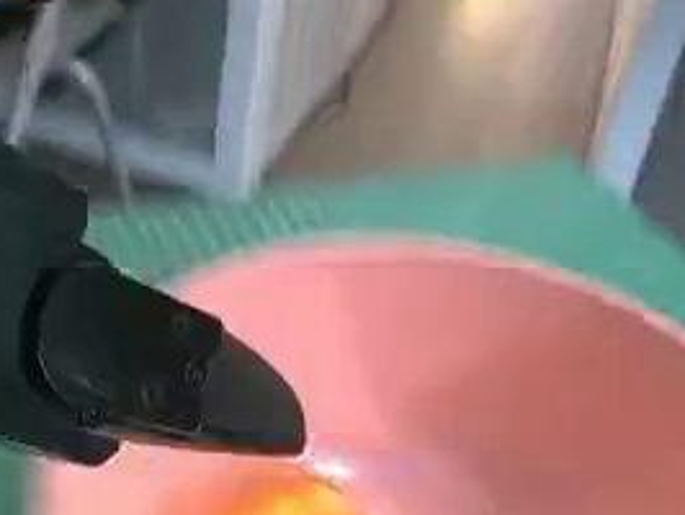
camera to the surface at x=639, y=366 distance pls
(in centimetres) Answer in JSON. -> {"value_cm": 30.0}
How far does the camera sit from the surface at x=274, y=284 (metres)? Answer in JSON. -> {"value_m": 0.291}
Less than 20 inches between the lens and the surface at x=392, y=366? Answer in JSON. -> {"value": true}
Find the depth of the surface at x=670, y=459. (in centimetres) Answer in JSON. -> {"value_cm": 29.0}
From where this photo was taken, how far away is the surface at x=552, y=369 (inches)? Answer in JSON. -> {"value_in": 12.3}
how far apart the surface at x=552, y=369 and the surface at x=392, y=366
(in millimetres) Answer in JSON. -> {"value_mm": 48}
